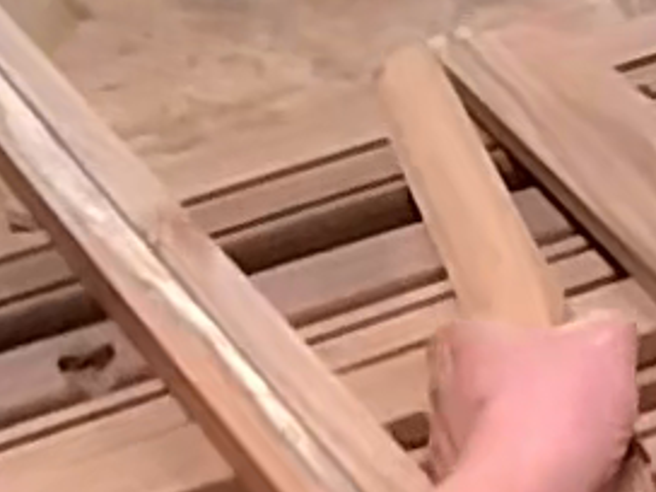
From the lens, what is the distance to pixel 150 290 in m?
0.66

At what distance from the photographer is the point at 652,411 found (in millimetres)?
705

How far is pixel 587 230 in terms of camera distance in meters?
0.72

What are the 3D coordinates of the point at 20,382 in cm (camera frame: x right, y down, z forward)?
(-14.9, 6.6, 70.7)

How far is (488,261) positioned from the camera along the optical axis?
1.933 feet

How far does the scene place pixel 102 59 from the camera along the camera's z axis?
0.89 meters

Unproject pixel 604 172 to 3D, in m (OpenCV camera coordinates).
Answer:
(0.142, -0.038, 0.722)

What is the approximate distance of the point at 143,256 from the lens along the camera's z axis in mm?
679

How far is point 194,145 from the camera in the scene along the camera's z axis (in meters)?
0.85

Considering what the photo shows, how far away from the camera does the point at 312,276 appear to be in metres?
0.74

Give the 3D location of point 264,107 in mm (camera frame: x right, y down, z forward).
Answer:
(-38, -85, 874)

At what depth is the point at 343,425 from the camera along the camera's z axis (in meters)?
0.59
